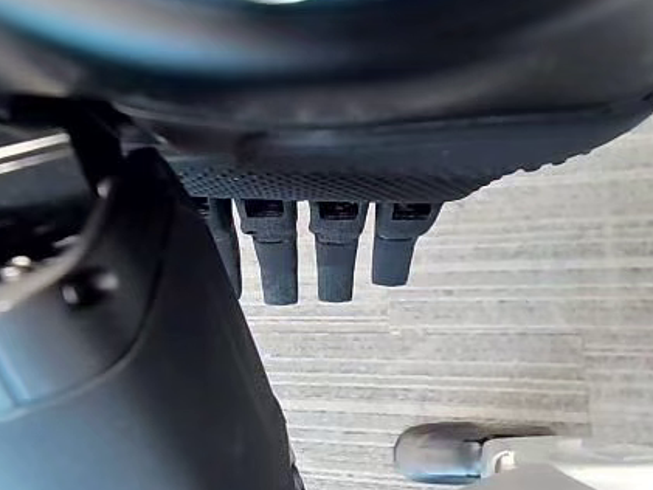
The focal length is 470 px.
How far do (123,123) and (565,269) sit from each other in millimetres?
577

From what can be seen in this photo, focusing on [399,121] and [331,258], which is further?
[331,258]

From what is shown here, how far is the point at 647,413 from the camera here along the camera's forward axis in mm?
516

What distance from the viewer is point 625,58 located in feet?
0.200

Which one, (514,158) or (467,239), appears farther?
(467,239)

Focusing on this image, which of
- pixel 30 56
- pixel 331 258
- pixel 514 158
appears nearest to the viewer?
pixel 30 56

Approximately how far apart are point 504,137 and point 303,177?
0.032 metres

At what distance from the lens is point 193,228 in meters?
0.065

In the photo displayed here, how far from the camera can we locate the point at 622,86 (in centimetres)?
6.5

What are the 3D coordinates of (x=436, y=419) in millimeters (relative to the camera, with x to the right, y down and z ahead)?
(131, 209, 557)

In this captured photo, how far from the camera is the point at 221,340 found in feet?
0.214

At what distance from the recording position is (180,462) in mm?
57

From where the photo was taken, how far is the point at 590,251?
1.789 feet

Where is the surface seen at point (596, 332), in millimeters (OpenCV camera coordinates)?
(309, 101, 534)

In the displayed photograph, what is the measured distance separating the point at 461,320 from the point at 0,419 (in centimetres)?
55.8

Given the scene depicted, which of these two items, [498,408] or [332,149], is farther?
[498,408]

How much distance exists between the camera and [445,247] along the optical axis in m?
0.578

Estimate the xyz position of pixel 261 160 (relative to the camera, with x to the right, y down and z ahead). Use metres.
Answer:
(-0.010, -0.013, 0.071)

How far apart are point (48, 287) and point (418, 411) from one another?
1.869 ft

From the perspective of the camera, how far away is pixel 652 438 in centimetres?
51.2

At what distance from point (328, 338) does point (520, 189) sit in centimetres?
30.3

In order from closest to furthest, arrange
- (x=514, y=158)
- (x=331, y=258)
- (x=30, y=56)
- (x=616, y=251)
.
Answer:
(x=30, y=56) → (x=514, y=158) → (x=331, y=258) → (x=616, y=251)

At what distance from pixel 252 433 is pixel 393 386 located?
0.534 metres
